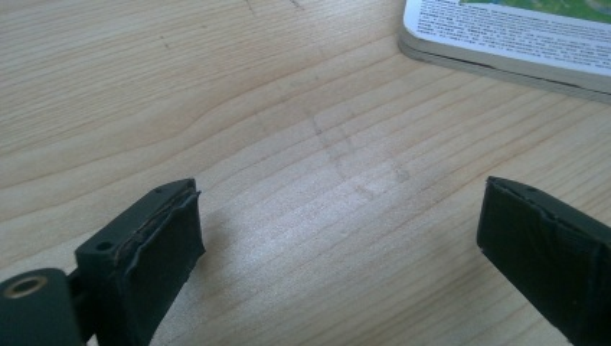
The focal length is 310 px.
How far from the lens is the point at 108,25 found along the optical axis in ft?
0.458

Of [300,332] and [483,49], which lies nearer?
[300,332]

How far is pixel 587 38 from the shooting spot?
12.9 centimetres

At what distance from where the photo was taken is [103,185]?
0.366ft

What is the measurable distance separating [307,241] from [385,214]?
1.16 inches

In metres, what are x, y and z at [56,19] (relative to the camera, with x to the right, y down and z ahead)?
(-0.112, -0.069, 0.140)

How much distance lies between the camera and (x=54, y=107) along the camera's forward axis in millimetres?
123

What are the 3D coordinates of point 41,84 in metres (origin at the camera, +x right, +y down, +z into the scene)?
(-0.108, -0.036, 0.126)

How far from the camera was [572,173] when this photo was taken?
120mm

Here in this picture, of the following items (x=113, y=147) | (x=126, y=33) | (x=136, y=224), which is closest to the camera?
(x=136, y=224)

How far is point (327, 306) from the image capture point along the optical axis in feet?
0.326

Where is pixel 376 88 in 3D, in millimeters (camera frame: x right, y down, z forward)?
(31, -35, 132)

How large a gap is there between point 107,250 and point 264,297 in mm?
56

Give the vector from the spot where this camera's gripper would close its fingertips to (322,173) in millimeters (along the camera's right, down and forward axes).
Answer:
(-4, -6, 4)

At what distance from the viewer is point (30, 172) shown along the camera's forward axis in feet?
0.369

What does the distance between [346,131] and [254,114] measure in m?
0.037

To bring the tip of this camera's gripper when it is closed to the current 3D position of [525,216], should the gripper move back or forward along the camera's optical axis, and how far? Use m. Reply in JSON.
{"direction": "back", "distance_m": 0.039}

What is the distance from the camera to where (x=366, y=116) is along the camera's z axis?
4.99 inches

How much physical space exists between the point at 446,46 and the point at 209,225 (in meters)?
0.118

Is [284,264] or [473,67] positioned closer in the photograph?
[284,264]

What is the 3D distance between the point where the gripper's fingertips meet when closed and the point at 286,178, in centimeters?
1.8

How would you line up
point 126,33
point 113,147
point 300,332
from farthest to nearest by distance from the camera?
1. point 126,33
2. point 113,147
3. point 300,332

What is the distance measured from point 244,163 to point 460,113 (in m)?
0.091

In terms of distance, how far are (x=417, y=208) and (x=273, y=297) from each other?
59 millimetres

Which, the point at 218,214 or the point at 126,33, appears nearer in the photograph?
the point at 218,214

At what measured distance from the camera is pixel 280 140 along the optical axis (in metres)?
0.121

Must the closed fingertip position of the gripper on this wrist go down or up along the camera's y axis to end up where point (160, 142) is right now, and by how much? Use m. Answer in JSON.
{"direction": "up", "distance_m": 0.018}
